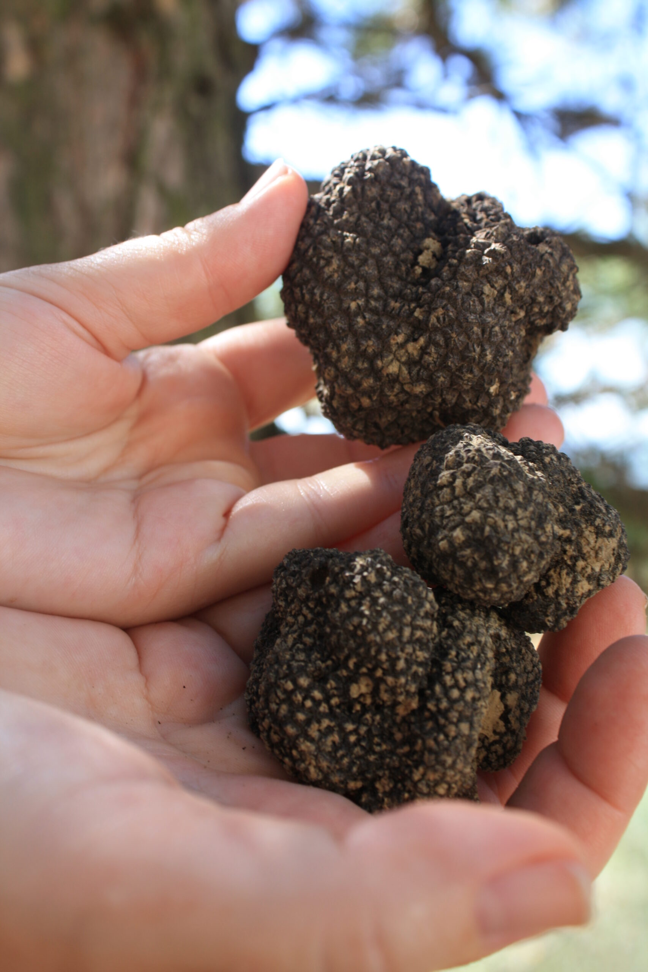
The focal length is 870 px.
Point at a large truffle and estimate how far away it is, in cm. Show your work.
Location: (419, 301)
Edge pixels: (311, 199), (524, 395)
Size in pixels = sqrt((524 - 311)**2 + (395 - 199)**2) = 289 px
True size ~ 5.5 cm
Distance from the camera = focal length * true size / size in pixels = 870 * 5.5 / 289 = 16.6 cm
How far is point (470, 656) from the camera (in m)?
0.137
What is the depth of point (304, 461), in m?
0.213
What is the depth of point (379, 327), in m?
0.163
